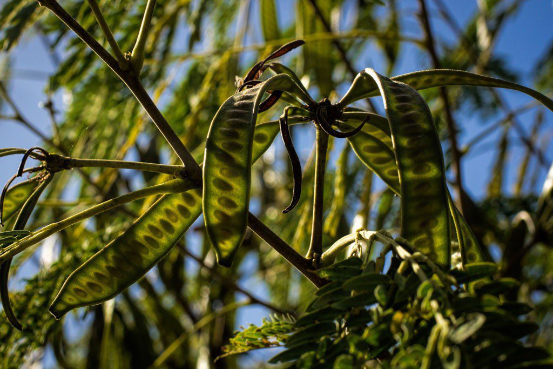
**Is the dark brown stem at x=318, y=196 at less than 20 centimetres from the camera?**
No

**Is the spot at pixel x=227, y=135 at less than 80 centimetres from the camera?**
Yes

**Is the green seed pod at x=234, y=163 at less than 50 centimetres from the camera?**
Yes

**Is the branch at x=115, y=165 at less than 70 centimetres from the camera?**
Yes

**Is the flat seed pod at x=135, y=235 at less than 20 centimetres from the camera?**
No

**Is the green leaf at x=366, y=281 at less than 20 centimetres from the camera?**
No

